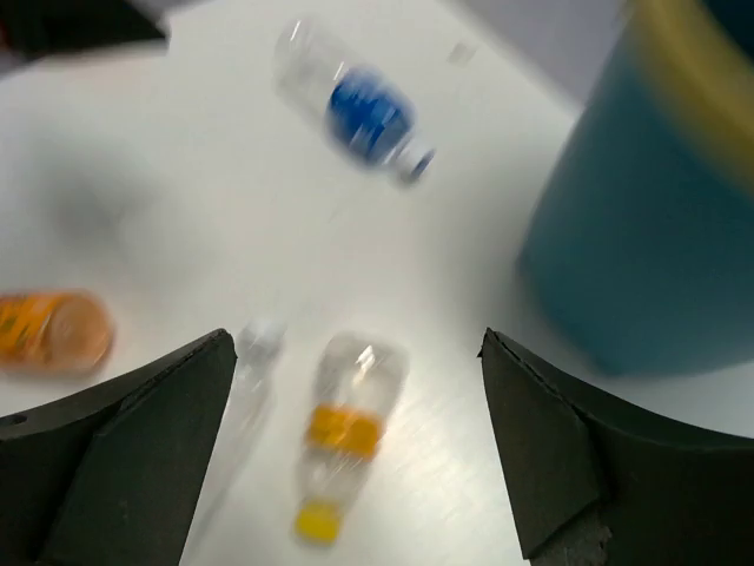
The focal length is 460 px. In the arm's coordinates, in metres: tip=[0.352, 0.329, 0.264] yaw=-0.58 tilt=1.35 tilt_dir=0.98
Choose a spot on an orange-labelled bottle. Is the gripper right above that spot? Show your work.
Orange-labelled bottle: at (344, 436)
Where the gripper would land: (359, 440)
Gap right in the picture ≈ -0.011 m
Gap up in the picture ≈ 0.002 m
Picture right, in the arm's axes = (cos(yaw), sin(yaw)) = (cos(-0.58), sin(-0.58)) = (0.836, -0.548)
Picture up, in the arm's axes = (-sin(yaw), cos(yaw)) = (0.548, 0.836)
Move = gap right × picture right + gap up × picture up = -0.011 × (0.836, -0.548) + 0.002 × (0.548, 0.836) = (-0.008, 0.008) m
Target = tip + move = (0.352, 0.329) + (-0.008, 0.008) = (0.344, 0.337) m
Distance to move = √((-0.008)² + 0.008²) = 0.011 m
Lined up (within 0.02 m)? 0.011 < 0.02, so yes
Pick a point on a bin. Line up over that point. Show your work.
Bin: at (648, 212)
Where the gripper would land: (359, 440)
Gap right in the picture ≈ 0.148 m
Gap up in the picture ≈ 0.090 m
Picture right, in the arm's axes = (cos(yaw), sin(yaw)) = (cos(-0.58), sin(-0.58)) = (0.836, -0.548)
Picture up, in the arm's axes = (-sin(yaw), cos(yaw)) = (0.548, 0.836)
Move = gap right × picture right + gap up × picture up = 0.148 × (0.836, -0.548) + 0.090 × (0.548, 0.836) = (0.173, -0.006) m
Target = tip + move = (0.352, 0.329) + (0.173, -0.006) = (0.525, 0.323) m
Distance to move = √(0.173² + (-0.006)²) = 0.173 m
Lined up before moving (within 0.02 m)? 0.173 ≥ 0.02, so no
